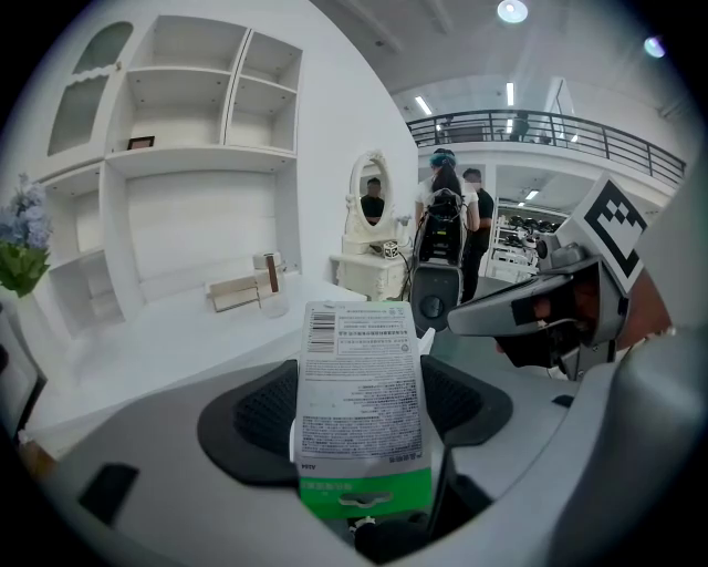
Relative to the camera, the spot at <339, 346> sits at a depth of 9.0cm.
The spot at <470, 192> lies at roughly 83.3cm from the camera.
The distance between the lens and the flat white packet at pixel <360, 400> is 7.4cm.
